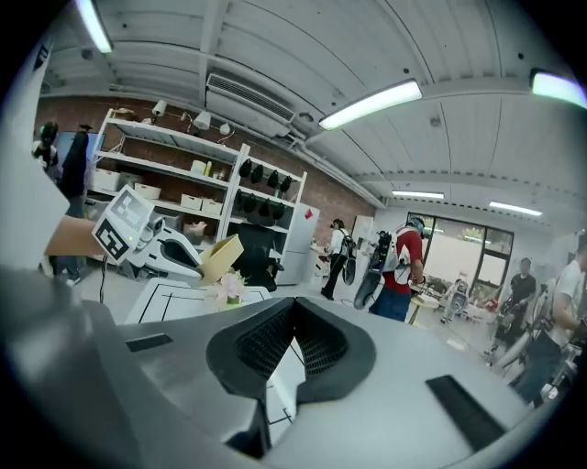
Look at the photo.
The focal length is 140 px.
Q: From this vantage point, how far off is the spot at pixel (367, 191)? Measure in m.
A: 3.72m
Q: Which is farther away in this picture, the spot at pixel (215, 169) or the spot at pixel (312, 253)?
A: the spot at pixel (312, 253)
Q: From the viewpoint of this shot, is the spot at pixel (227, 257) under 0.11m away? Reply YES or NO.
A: NO
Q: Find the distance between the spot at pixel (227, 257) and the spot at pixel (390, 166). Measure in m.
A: 3.62m
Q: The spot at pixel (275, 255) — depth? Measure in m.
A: 2.28m
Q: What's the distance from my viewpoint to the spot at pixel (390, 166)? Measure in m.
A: 2.61m
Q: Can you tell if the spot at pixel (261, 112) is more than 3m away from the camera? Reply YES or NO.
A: NO
